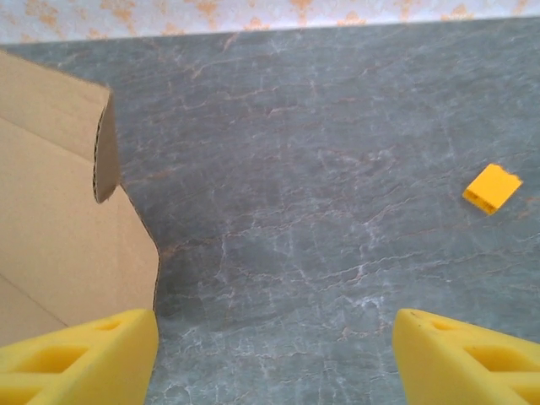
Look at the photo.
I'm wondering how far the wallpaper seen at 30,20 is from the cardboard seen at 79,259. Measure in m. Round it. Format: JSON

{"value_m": 0.55}

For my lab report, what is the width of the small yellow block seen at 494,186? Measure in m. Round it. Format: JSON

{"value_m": 0.04}

